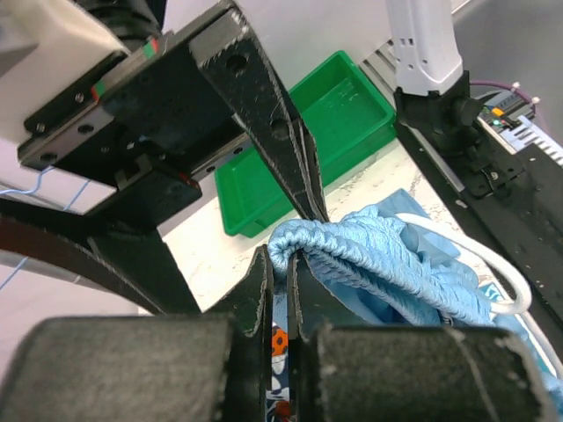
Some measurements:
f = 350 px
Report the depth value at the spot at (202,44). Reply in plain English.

The spot at (202,44) sits about 11.2 cm away.

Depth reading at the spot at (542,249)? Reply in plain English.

The camera is 40.3 cm from the spot at (542,249).

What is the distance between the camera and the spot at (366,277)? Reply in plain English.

It's about 14.6 cm away.

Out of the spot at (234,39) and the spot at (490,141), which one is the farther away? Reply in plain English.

Farther: the spot at (490,141)

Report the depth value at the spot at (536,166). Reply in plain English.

The depth is 44.2 cm.

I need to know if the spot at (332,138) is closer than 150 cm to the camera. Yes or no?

yes

